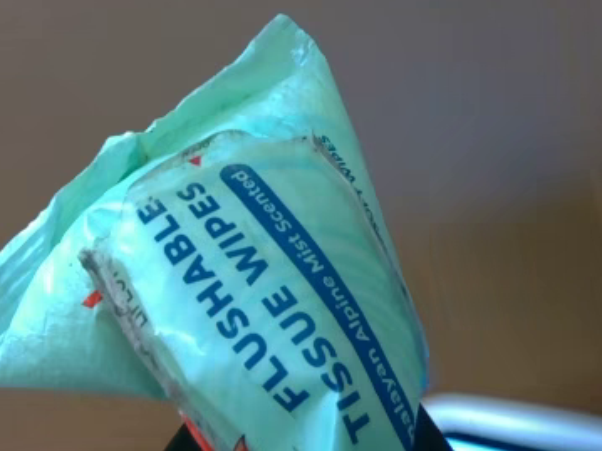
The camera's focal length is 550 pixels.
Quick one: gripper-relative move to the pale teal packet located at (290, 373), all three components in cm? left by 0.3 cm / up by 2.5 cm / back by 2.1 cm
